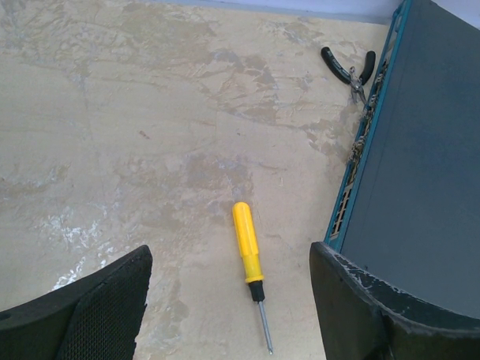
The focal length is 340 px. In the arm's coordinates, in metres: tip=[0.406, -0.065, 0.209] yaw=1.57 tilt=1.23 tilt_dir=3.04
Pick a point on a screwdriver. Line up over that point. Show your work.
Screwdriver: at (244, 225)
Spot straight below the gripper: (189, 293)
Error right in the image: about 0.050 m
Error up in the image: about 0.067 m
Image right, in the arm's axes = (cos(yaw), sin(yaw)) = (cos(1.57), sin(1.57)) = (0.001, 1.000)
Image up, in the arm's axes = (-sin(yaw), cos(yaw)) = (-1.000, 0.001)
Move = error right * image right + error up * image up = 0.050 * (0.001, 1.000) + 0.067 * (-1.000, 0.001) = (-0.067, 0.050) m
Goal = tip + move = (0.406, -0.065) + (-0.067, 0.050) = (0.339, -0.015) m
Length of the move = sqrt((-0.067)^2 + 0.050^2) = 0.084 m
Lined up before the move (within 0.02 m)? 0.084 >= 0.02, so no
